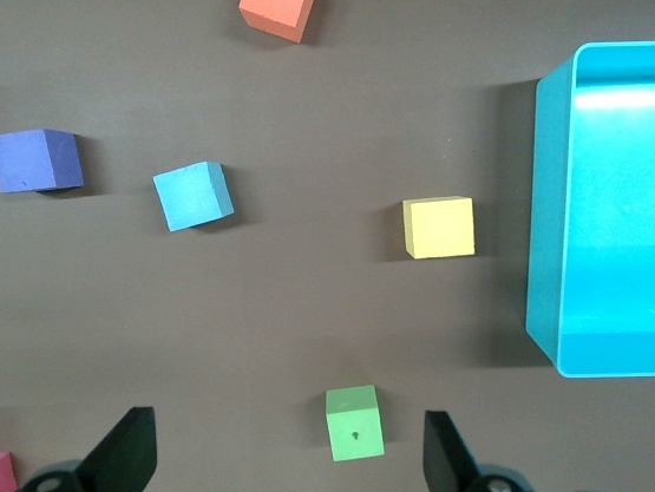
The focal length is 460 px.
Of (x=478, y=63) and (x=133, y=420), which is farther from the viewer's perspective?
(x=478, y=63)

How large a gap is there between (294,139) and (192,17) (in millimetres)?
176

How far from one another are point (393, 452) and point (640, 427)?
316 mm

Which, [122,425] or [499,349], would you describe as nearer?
[122,425]

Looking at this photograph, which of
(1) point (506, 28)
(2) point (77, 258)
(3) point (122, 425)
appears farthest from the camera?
(2) point (77, 258)

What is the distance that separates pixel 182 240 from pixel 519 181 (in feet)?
1.33

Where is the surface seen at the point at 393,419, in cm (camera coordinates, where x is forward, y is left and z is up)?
(57.9, -8.4, -22.2)

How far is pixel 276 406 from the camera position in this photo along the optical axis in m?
0.58

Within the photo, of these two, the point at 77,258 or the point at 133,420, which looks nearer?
the point at 133,420

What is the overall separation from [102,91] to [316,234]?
29.8 centimetres

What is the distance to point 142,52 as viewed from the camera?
1.696ft

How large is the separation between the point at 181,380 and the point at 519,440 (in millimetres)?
441

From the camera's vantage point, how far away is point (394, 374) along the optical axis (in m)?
0.57

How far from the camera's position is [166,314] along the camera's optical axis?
56.2 centimetres

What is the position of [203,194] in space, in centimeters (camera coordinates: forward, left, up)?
(48.1, 13.1, 5.4)

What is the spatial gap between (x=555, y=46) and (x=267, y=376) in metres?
0.51

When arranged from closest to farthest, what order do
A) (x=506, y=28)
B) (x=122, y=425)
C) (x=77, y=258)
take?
1. (x=122, y=425)
2. (x=506, y=28)
3. (x=77, y=258)

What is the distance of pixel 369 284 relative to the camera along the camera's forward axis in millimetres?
554

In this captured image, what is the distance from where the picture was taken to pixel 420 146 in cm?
52.9

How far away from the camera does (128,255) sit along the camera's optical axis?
0.55 meters

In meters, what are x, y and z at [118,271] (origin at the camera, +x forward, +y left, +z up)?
(0.554, 0.256, -0.032)

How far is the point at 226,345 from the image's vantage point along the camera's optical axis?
0.57m

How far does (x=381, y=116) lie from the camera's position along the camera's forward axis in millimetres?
525
